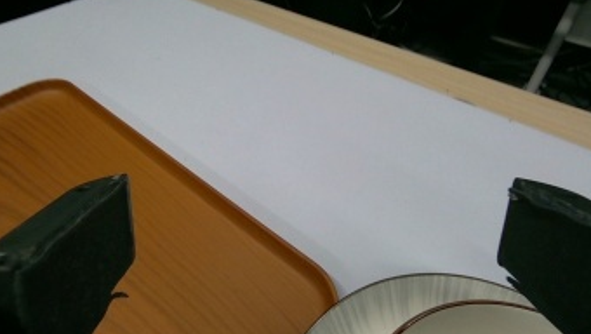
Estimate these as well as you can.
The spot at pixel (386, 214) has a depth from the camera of 27.4 centimeters.
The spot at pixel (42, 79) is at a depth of 40.3 centimeters.
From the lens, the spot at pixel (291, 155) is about 31.6 centimeters away.
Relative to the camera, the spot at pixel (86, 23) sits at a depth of 50.5 centimeters.
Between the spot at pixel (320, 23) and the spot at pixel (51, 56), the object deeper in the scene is the spot at pixel (320, 23).
